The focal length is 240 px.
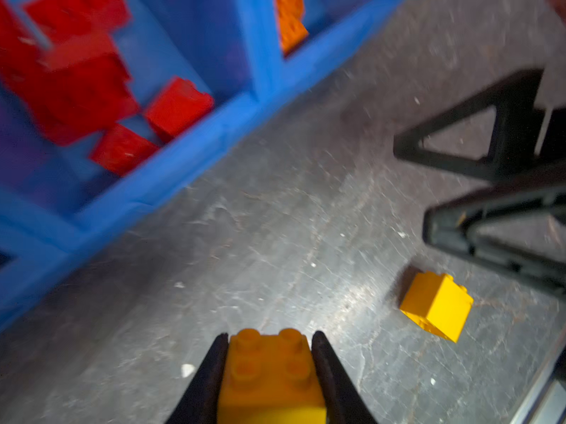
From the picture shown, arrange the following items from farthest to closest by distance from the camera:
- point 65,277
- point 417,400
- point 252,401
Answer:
1. point 417,400
2. point 65,277
3. point 252,401

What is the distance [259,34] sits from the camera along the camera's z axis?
133 mm

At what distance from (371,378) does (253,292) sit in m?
0.126

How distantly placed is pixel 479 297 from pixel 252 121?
0.271m

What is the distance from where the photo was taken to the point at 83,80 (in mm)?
163

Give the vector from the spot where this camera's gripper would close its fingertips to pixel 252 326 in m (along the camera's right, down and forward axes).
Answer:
(-0.019, 0.038, 0.101)

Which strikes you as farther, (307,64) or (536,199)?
(307,64)

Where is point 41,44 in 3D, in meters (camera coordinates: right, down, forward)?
(-0.180, -0.117, 0.166)

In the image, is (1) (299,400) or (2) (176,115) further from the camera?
(2) (176,115)

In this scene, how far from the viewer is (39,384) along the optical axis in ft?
0.512

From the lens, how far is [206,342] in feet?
0.608

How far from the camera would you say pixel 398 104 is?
0.857 ft

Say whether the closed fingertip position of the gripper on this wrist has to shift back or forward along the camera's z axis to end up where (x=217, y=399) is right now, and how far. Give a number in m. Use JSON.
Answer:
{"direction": "back", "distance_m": 0.023}

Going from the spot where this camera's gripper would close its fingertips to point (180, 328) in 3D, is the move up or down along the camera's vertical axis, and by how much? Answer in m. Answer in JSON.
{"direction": "down", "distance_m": 0.035}

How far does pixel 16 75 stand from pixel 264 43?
0.175 meters

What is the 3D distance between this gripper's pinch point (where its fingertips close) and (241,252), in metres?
0.112

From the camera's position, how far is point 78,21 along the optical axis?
0.556 feet

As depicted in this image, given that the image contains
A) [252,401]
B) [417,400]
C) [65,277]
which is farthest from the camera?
[417,400]

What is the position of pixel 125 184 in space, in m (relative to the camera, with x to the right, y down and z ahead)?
(-0.094, -0.015, 0.136)

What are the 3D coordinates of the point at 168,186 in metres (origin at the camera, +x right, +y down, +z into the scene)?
(-0.080, -0.017, 0.162)

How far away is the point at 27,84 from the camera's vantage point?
0.154 meters

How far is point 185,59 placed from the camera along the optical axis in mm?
206

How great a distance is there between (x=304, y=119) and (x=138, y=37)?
0.528 feet

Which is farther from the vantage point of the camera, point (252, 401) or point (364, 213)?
point (364, 213)

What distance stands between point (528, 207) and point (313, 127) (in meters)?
0.179

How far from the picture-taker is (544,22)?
33.5 cm

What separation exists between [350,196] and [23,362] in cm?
27.9
